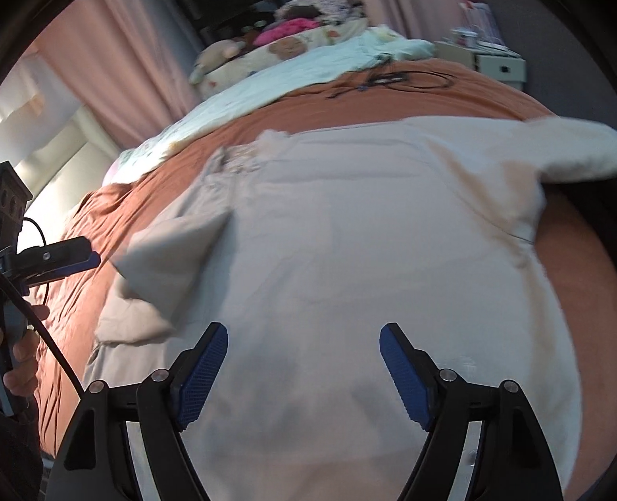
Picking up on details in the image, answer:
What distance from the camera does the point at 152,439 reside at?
38 millimetres

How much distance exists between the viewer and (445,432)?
43 mm

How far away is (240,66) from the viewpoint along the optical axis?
1.248 m

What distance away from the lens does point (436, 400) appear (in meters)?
0.057

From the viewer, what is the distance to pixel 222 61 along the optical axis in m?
1.217

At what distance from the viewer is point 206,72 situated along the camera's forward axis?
1240 mm

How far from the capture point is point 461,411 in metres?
0.049

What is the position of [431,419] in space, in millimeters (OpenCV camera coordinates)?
(36, 48, 53)

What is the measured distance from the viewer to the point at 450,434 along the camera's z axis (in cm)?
4.2

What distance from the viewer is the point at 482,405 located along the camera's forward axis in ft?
0.166
